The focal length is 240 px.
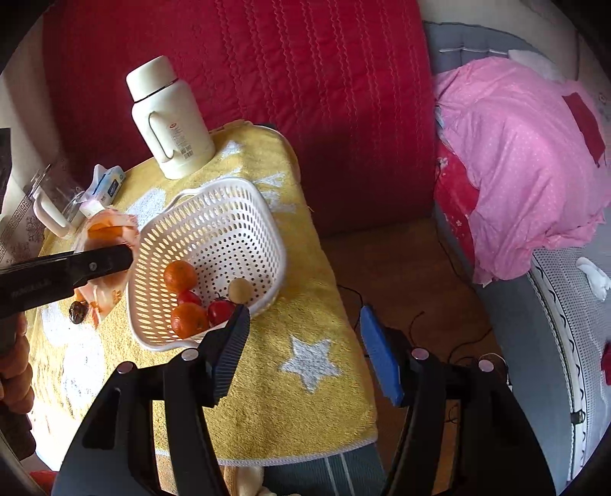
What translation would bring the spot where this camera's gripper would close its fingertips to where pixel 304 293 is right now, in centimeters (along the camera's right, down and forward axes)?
(0.1, 0.9, 11.5)

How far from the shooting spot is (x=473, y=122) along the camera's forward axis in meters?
0.660

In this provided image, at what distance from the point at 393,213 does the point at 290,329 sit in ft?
3.371

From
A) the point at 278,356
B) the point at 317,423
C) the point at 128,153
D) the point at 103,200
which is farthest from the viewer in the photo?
the point at 128,153

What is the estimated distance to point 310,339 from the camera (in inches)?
8.50

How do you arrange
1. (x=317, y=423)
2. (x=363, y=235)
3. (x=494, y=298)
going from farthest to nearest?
1. (x=363, y=235)
2. (x=494, y=298)
3. (x=317, y=423)

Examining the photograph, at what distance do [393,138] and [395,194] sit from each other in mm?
274

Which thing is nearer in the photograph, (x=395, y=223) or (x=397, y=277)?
(x=397, y=277)

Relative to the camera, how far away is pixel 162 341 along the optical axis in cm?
17.2

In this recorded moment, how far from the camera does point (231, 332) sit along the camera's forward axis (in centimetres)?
8.7

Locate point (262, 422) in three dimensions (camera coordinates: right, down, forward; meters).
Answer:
(-0.036, 0.156, 0.169)

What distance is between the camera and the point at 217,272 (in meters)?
0.265

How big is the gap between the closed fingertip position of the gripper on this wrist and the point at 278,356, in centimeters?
10.6

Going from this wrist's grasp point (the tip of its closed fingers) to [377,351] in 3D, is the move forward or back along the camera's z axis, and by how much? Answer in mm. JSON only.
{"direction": "back", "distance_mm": 43}

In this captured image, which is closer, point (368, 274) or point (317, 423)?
point (317, 423)

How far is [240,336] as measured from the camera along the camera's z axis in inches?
3.78

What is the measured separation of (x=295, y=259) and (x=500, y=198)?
790 millimetres

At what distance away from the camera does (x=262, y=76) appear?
2.240ft

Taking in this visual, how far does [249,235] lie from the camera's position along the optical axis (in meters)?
0.280

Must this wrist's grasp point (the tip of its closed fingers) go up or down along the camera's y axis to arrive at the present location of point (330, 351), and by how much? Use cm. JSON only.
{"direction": "down", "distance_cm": 6.0}

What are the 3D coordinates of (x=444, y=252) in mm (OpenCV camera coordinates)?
(700, 10, 1008)

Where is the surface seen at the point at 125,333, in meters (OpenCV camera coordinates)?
(-0.237, 0.112, 0.234)

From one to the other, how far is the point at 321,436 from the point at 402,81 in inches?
42.26

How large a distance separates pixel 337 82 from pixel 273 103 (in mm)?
257

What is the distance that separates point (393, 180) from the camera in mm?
974

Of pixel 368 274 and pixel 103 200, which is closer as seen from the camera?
pixel 103 200

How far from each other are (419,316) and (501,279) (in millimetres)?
381
